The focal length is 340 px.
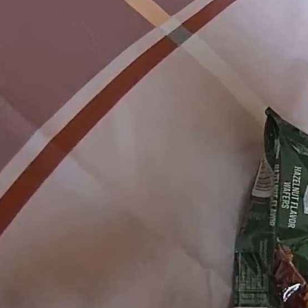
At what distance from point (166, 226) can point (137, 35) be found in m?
0.102

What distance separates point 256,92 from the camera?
0.670 feet

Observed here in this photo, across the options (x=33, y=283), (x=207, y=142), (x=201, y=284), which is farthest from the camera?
(x=207, y=142)

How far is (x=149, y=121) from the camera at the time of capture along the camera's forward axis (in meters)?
0.167

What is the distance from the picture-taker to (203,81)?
18.7cm

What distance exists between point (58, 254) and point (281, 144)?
0.126 m

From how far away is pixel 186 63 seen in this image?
18.6 cm

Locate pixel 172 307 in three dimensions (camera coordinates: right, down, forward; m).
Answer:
(0.007, 0.071, 0.146)

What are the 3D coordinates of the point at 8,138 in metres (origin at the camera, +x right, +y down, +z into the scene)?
(-0.061, -0.009, 0.135)

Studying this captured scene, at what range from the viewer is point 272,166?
0.582 ft

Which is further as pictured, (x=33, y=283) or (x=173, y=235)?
(x=173, y=235)

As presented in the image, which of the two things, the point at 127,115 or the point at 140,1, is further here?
the point at 140,1

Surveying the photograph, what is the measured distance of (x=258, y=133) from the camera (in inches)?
7.71

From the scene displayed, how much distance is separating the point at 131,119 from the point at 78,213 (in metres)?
0.051

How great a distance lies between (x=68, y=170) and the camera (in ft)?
0.471

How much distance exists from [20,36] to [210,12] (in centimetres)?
12.0

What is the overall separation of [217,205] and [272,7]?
0.552ft

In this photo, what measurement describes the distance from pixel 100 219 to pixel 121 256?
0.019 metres

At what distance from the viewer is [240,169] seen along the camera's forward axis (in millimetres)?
183

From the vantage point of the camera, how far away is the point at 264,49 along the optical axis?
21.9 cm

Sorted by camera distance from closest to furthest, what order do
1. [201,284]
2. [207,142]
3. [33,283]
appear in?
[33,283], [201,284], [207,142]

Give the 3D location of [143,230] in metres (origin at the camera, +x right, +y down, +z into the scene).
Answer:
(-0.005, 0.034, 0.151)

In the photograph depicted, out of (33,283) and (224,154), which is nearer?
(33,283)
